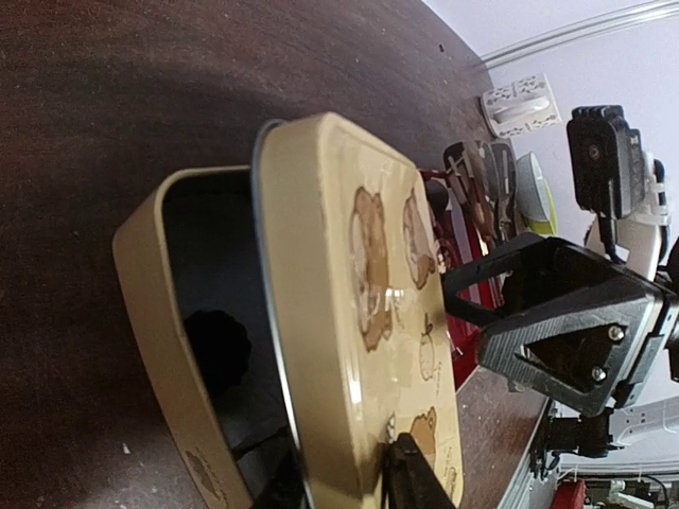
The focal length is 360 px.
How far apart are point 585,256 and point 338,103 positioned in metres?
0.18

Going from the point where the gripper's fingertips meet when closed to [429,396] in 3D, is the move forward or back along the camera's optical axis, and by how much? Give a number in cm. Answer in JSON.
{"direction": "forward", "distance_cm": 3.8}

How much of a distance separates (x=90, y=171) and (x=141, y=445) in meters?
0.10

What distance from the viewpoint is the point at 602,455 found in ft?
1.41

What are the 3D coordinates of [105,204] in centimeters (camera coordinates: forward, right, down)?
(10.9, -8.9, -2.2)

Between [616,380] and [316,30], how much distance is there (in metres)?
0.28

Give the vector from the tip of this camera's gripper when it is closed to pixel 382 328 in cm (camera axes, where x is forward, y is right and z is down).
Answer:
(-0.6, 0.7, -3.7)

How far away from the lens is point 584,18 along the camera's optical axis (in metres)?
0.52

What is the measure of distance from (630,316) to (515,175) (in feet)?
0.81

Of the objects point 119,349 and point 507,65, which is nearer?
point 119,349

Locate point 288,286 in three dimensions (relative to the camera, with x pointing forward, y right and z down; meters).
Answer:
(0.062, -0.011, 0.004)

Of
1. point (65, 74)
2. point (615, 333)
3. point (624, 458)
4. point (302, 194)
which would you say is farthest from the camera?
point (624, 458)

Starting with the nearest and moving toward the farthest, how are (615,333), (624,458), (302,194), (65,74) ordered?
(302,194) < (65,74) < (615,333) < (624,458)

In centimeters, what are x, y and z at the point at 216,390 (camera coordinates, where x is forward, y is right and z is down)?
(13.1, -5.3, 5.0)

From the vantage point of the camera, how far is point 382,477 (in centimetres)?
7.8

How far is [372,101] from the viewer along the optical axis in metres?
0.26

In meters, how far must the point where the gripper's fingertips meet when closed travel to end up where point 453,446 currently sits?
0.09

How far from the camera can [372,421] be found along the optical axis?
0.07 meters

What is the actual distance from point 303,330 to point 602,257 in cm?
17.3

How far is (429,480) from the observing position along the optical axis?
0.07 meters

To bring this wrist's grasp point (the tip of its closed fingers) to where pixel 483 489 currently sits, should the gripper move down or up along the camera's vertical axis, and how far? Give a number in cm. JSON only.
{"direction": "down", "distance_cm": 19.2}

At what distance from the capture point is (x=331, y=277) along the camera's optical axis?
0.196ft

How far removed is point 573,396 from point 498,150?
25.2 centimetres

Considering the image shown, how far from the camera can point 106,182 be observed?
110 mm

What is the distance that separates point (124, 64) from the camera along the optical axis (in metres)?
0.12

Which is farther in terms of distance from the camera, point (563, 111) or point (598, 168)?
point (563, 111)
